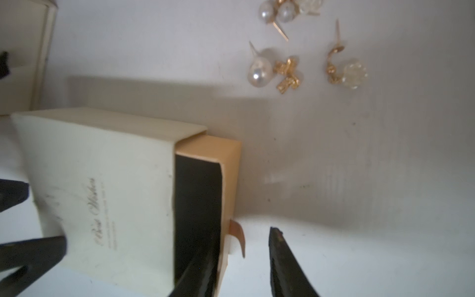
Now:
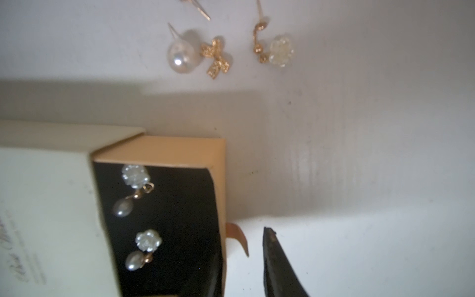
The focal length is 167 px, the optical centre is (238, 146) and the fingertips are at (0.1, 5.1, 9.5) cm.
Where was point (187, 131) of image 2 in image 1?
[248, 137]
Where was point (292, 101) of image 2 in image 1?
[356, 123]
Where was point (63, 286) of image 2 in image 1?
[128, 254]
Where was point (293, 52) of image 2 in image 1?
[367, 76]
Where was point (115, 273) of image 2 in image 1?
[173, 251]
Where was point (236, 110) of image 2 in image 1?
[298, 124]
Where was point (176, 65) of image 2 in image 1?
[253, 79]
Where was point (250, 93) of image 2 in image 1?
[315, 110]
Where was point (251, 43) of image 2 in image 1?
[324, 64]
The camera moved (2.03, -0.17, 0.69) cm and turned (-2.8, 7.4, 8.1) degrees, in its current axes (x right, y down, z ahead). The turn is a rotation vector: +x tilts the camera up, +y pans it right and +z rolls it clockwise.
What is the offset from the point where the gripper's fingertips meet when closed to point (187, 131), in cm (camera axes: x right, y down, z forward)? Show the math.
Same point in image 1: (248, 137)
Lens distortion: small
Corrected for the turn = (248, 137) rotated by (2.8, -7.4, -8.1) degrees = (225, 129)
Parallax in x = 225 - 187 = 38 px
Pixels from centre = 225 - 238 = -13 px
Depth = (focal length · move right - pixels from centre · move ahead) / parallax = (167 · 2.03 - (-13) · 0.69) / 38 = (339.01 - (-8.97)) / 38 = 347.98 / 38 = 9.2 cm
Right of the camera = (x - centre x) · depth / focal length = (187 - 238) · 9.2 / 167 = -2.8 cm
Down from the camera = (y - centre y) · depth / focal length = (131 - 146) · 9.2 / 167 = -0.8 cm
Offset = (right, down, depth) - fingertips = (-2.8, -0.8, 9.2) - (0.1, 5.1, 9.5) = (-2.9, -5.9, -0.3) cm
If I closed now, would that point be between the fingertips? no
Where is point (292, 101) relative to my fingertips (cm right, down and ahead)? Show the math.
Same point in image 1: (356, 123)
Lens distortion: small
Corrected for the turn = (356, 123) rotated by (2.8, -7.4, -8.1) degrees = (323, 103)
Parallax in x = 323 - 292 = 31 px
Pixels from centre = 323 - 238 = 85 px
Depth = (focal length · move right - pixels from centre · move ahead) / parallax = (167 · 2.03 - 85 · 0.69) / 31 = (339.01 - 58.65) / 31 = 280.36 / 31 = 9.0 cm
Right of the camera = (x - centre x) · depth / focal length = (292 - 238) · 9.0 / 167 = 2.9 cm
Down from the camera = (y - centre y) · depth / focal length = (101 - 146) · 9.0 / 167 = -2.4 cm
Offset = (right, down, depth) - fingertips = (2.9, -2.4, 9.0) - (0.1, 5.1, 9.5) = (2.8, -7.5, -0.5) cm
If I closed now, would that point be between the fingertips? no
